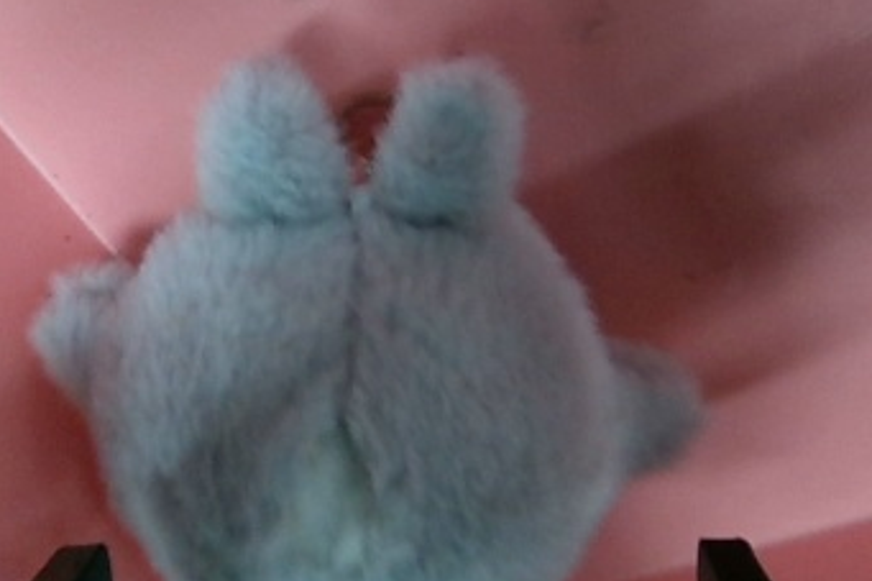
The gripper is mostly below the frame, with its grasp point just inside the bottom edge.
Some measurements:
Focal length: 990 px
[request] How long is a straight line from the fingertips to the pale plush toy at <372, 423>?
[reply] About 3.6 centimetres straight-line.
